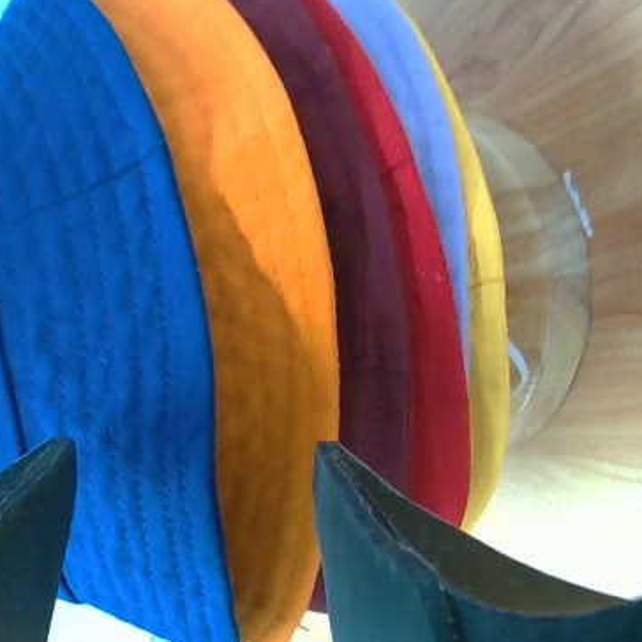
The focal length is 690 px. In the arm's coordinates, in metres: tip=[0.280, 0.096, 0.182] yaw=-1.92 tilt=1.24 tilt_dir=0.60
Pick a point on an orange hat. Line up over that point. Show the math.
Orange hat: at (210, 78)
Where the gripper would land: (381, 423)
Error right in the image: about -0.034 m
Error up in the image: about 0.080 m
Image right, in the arm's axes = (cos(yaw), sin(yaw)) = (cos(-1.92), sin(-1.92)) = (-0.342, -0.940)
Image up, in the arm's axes = (-sin(yaw), cos(yaw)) = (0.940, -0.342)
Move = error right * image right + error up * image up = -0.034 * (-0.342, -0.940) + 0.080 * (0.940, -0.342) = (0.087, 0.005) m
New position = tip + move = (0.280, 0.096) + (0.087, 0.005) = (0.367, 0.101) m
Length of the move = sqrt(0.087^2 + 0.005^2) = 0.087 m
Lined up already (within 0.02 m)? 0.087 >= 0.02, so no
